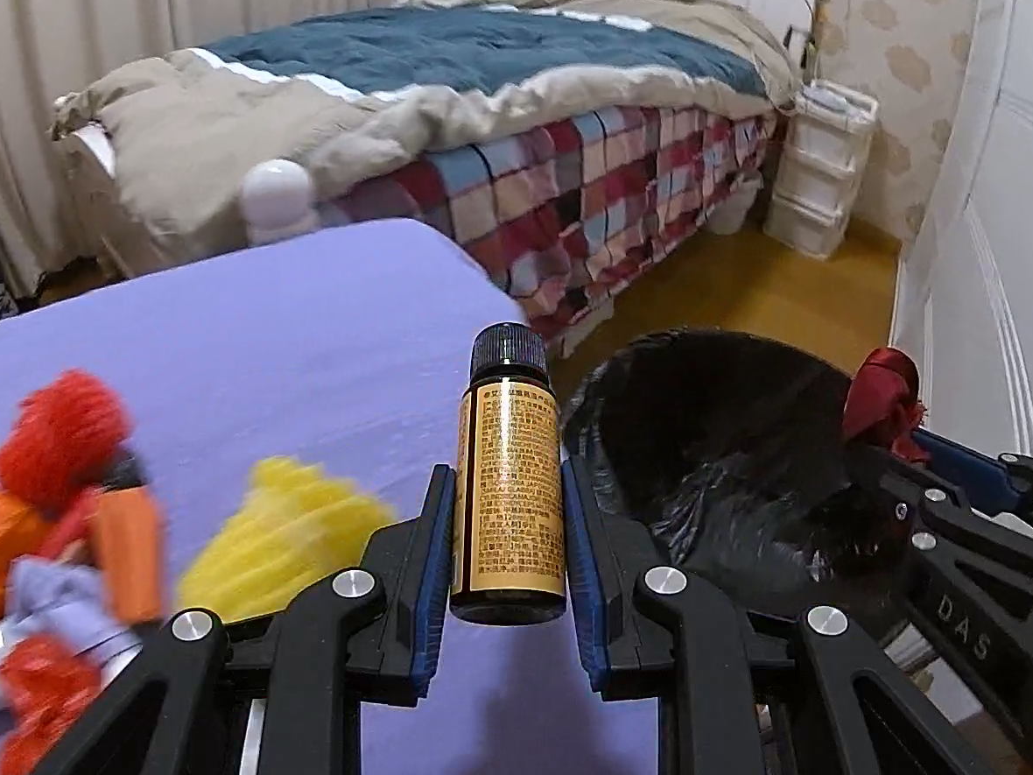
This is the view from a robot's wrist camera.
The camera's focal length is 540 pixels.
**Split the photo with one vertical cut so the small amber bottle at (506, 485) and the fuzzy red pom-pom land in different parts: is the small amber bottle at (506, 485) in the left or right part?
A) right
B) left**
A) right

**Does the fuzzy red pom-pom fail to be farther from the camera than the small amber bottle at (506, 485)?
A) yes
B) no**
B) no

**If a laser dot intended for the small amber bottle at (506, 485) fell on the fuzzy red pom-pom, would the dot be off to the right or left of where it should be?
A) left
B) right**
A) left

**If the gripper traveled in a straight line from the camera to each object, which trip would be longer, the small amber bottle at (506, 485) or the fuzzy red pom-pom?
A) the small amber bottle
B) the fuzzy red pom-pom**
B) the fuzzy red pom-pom

